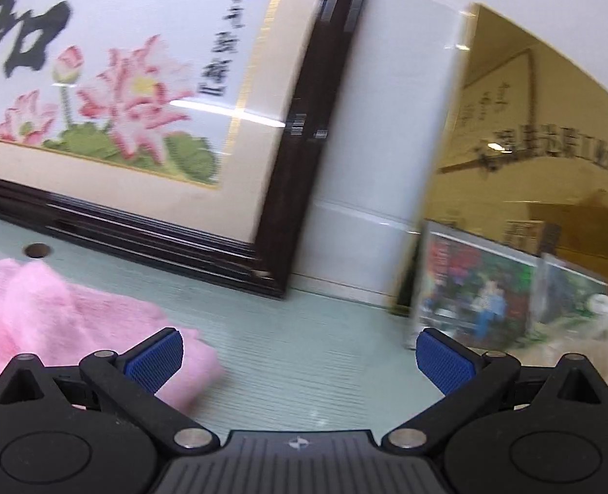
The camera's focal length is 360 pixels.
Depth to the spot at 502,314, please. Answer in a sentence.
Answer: It's roughly 37.9 centimetres from the lens.
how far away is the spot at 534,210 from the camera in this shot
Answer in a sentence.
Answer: Its depth is about 39.0 centimetres.
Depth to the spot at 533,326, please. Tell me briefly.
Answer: 38.4 centimetres, roughly.
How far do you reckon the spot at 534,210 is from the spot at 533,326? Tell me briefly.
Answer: Close to 14.6 centimetres.
